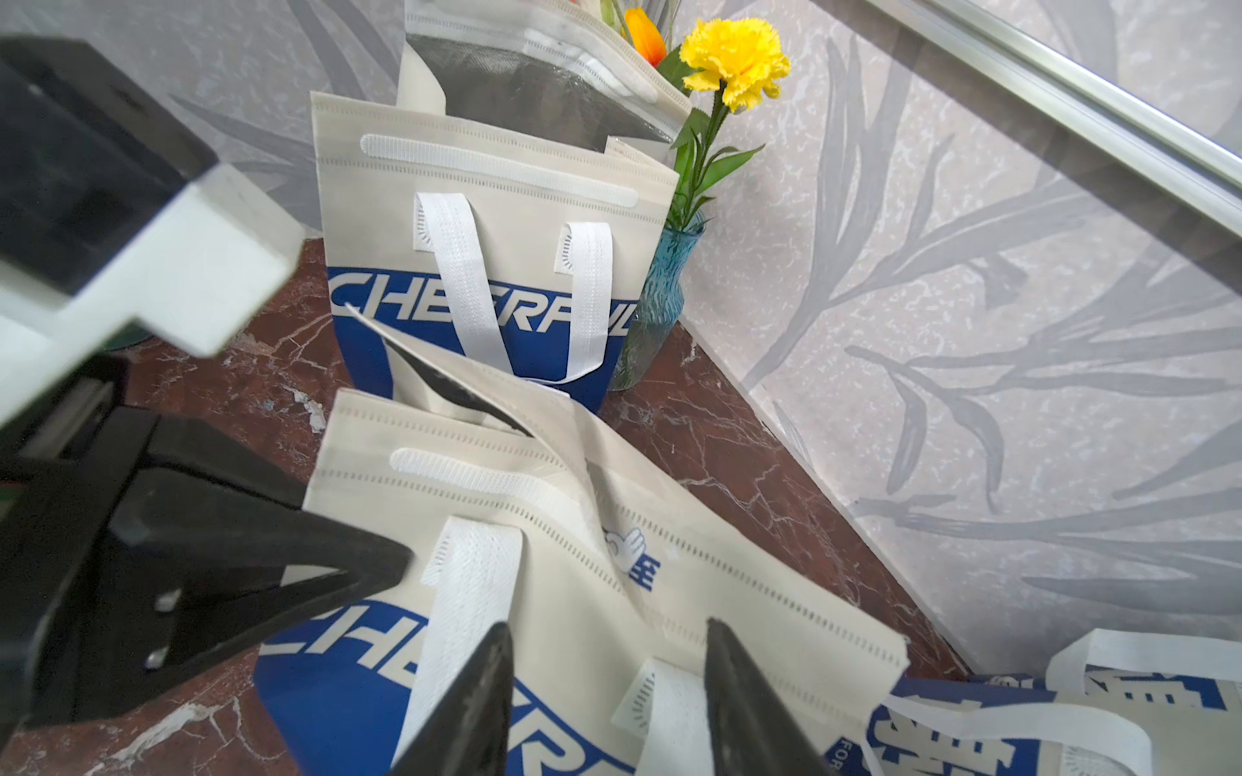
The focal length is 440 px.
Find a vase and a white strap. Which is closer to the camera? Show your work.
Vase: pixel (662, 300), depth ~ 44.8 cm
White strap: pixel (476, 572), depth ~ 15.4 cm
Comparison: 15.4 < 44.8
Closer to the camera: white strap
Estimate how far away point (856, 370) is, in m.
0.52
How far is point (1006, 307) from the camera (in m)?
0.41
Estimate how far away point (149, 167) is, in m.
0.07
